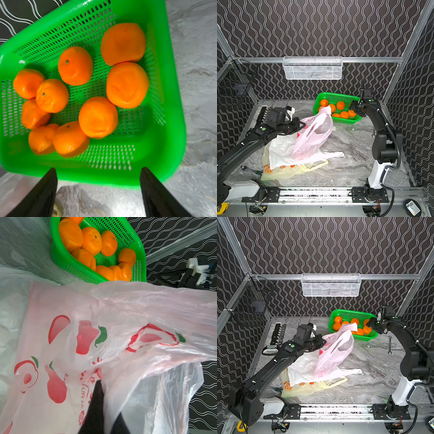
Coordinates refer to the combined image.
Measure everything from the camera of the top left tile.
### Looking at this photo, what's the depth of the green basket near 173,112?
(a) 7.4 centimetres
(b) 13.9 centimetres
(c) 2.1 centimetres
(d) 4.0 centimetres
b

### If the gripper were to line up with the green basket near 173,112, would it shift left or right?
(a) right
(b) left
a

